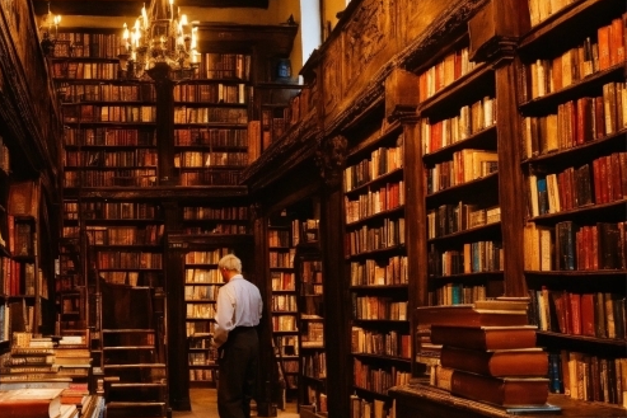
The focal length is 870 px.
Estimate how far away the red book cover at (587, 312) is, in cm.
374.4
